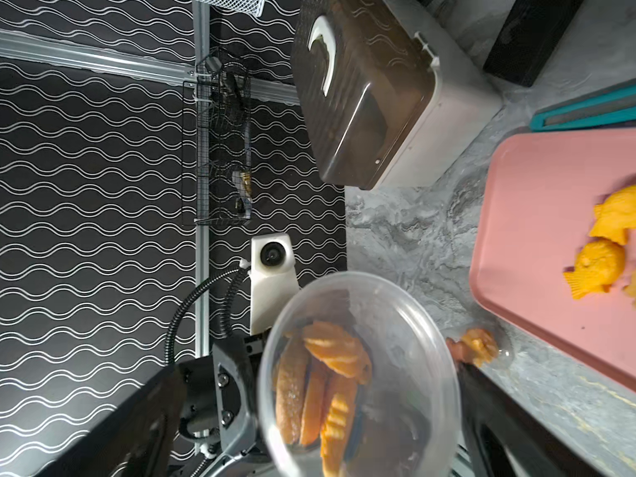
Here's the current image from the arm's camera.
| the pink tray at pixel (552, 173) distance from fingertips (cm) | 36.3 |
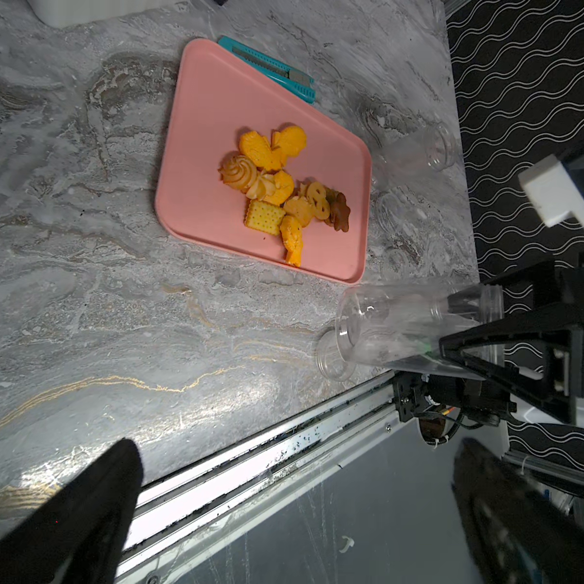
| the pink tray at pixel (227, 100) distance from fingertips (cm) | 39.0 |
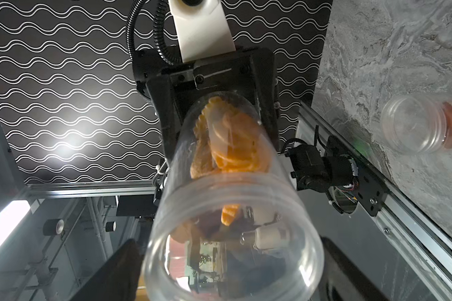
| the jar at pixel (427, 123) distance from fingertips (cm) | 24.6 |
